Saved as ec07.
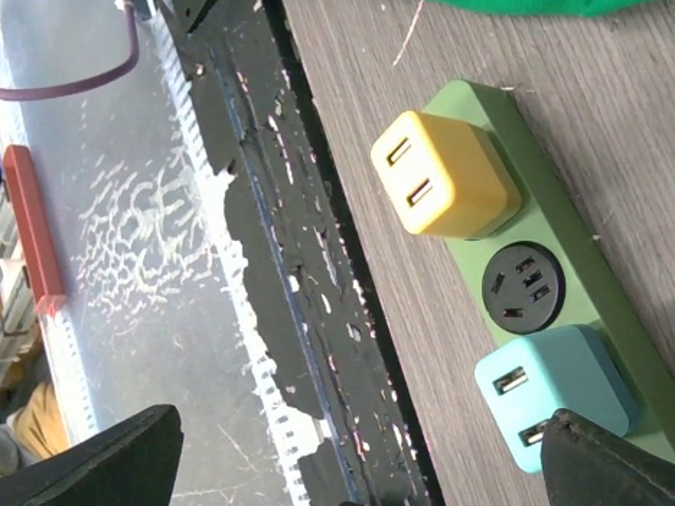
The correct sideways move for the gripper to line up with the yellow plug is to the right.
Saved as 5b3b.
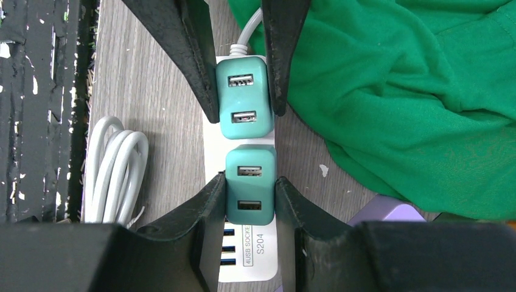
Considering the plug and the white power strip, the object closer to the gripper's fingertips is the plug.
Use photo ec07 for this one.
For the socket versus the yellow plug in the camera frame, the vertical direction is down.
